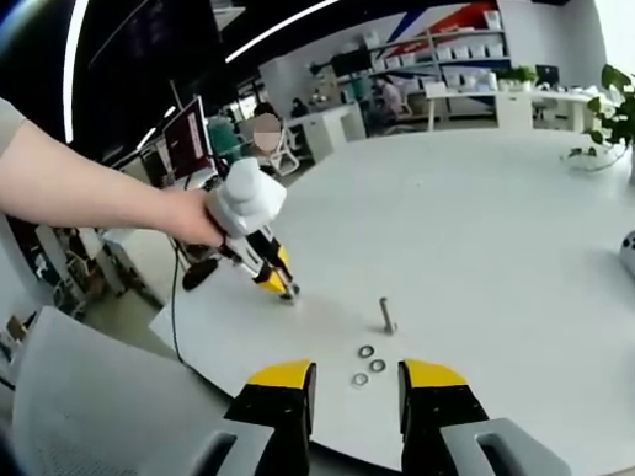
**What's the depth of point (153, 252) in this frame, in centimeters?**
The camera is 201.4 cm from point (153, 252).

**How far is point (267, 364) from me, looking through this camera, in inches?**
Roughly 12.8 in from the viewpoint.

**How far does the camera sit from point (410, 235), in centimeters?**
Somewhere near 45.7 cm.

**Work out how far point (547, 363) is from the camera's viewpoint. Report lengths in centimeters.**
17.3 cm or so.

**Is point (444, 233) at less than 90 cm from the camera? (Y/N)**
Y

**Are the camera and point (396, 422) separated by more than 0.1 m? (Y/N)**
Y

